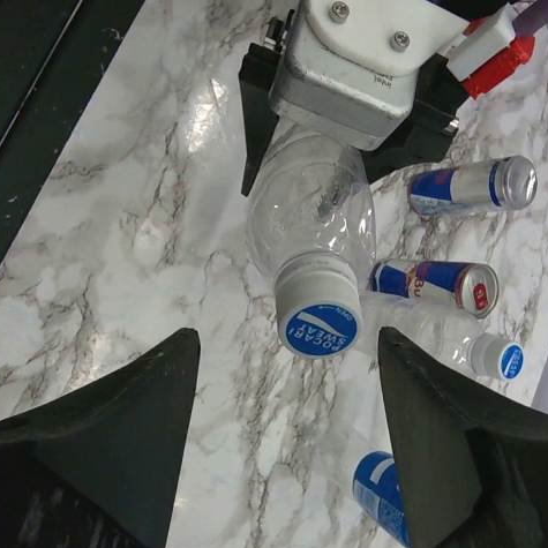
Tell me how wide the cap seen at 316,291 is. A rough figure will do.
3 cm
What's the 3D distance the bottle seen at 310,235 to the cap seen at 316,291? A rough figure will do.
3 cm
